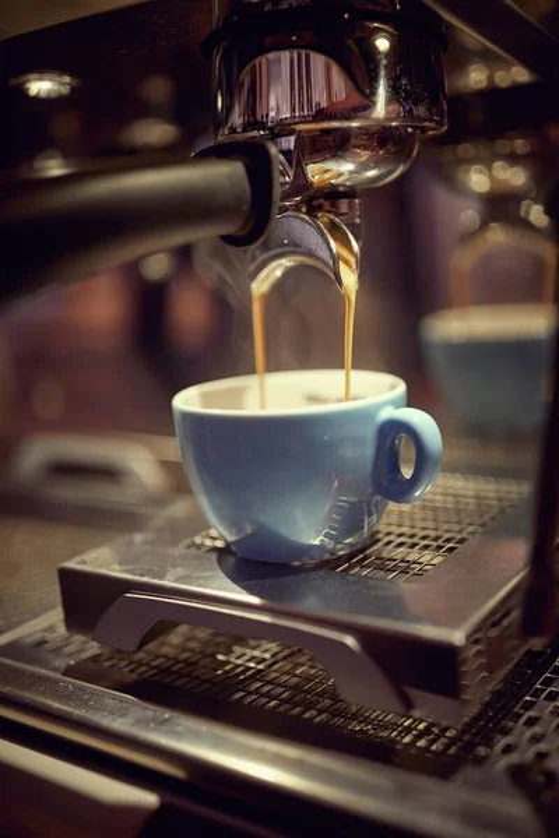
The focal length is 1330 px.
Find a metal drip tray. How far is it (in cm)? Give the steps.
Pixel: (337, 608)
Opposite edges: (64, 595), (517, 599)
Size in pixels = √((517 − 64)² + (599 − 595)²) = 453 px
True size ≈ 15.8 cm
Distance = focal length × true size / size in pixels = 1330 × 15.8 / 453 = 46.4 cm
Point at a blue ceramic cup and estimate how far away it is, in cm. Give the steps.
Pixel: (302, 460)
Opposite edges: (185, 462), (439, 454)
Size in pixels = √((439 − 185)² + (462 − 454)²) = 254 px
True size ≈ 9.2 cm
Distance = focal length × true size / size in pixels = 1330 × 9.2 / 254 = 48.2 cm
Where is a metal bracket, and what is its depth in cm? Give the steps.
Pixel: (256, 627)
Opposite edges: (111, 605), (407, 700)
Size in pixels = √((407 − 111)² + (700 − 605)²) = 311 px
True size ≈ 10.5 cm
Distance = focal length × true size / size in pixels = 1330 × 10.5 / 311 = 44.9 cm
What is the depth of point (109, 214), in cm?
36.0
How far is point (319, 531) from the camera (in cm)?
48.4
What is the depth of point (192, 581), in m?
0.475
